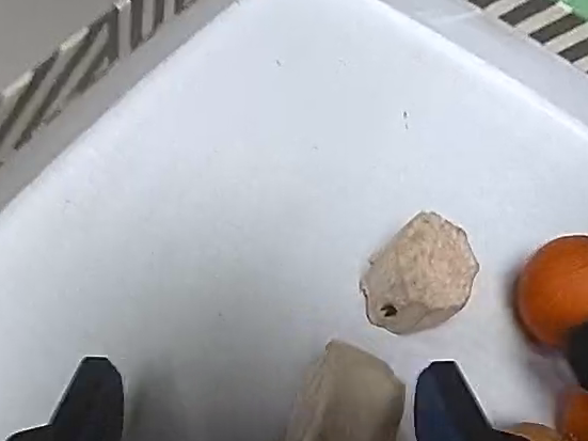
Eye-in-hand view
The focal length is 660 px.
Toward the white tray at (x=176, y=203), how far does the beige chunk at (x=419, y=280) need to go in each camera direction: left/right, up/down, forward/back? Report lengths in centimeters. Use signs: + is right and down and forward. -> -6.0, -1.9, +2.2
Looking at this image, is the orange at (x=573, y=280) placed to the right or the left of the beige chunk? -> right
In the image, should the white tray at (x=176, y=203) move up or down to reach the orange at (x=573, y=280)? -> down
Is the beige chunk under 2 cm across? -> Nope
